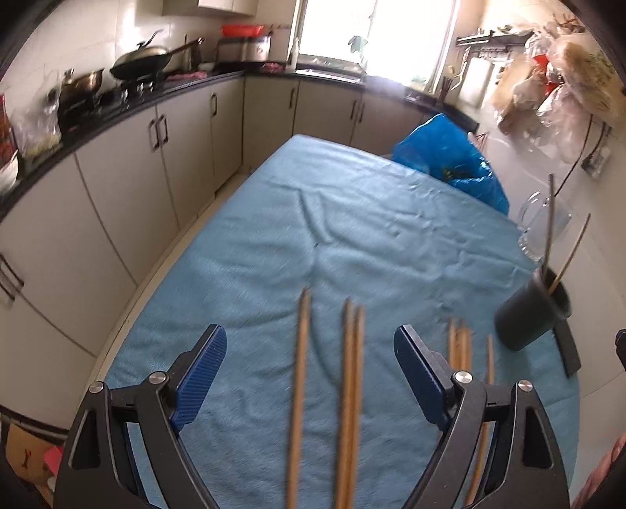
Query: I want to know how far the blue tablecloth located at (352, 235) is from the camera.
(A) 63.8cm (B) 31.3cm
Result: (B)
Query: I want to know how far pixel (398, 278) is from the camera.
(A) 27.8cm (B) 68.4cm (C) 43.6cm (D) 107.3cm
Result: (A)
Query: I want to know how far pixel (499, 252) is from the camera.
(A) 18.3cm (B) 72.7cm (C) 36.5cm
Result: (C)
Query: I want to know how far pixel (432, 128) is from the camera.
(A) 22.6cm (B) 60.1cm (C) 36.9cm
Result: (B)
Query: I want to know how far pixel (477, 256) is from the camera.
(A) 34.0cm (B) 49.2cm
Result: (A)
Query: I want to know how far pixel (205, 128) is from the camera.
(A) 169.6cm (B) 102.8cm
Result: (B)
